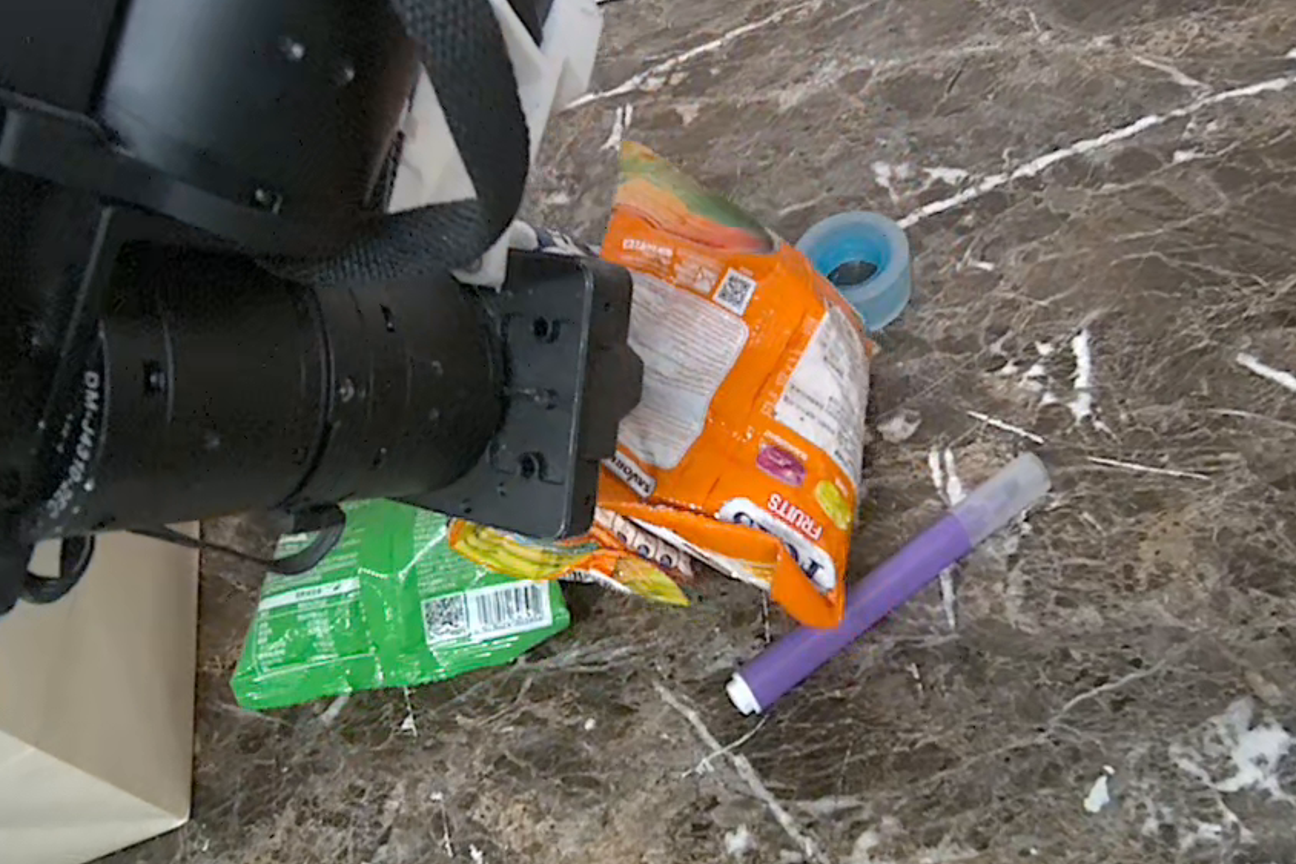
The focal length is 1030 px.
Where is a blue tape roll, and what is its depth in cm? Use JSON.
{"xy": [857, 249], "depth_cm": 42.9}
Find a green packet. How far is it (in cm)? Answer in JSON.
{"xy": [396, 614], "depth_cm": 35.5}
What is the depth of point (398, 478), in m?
0.234
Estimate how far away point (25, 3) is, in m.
0.137
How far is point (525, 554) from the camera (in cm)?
35.1
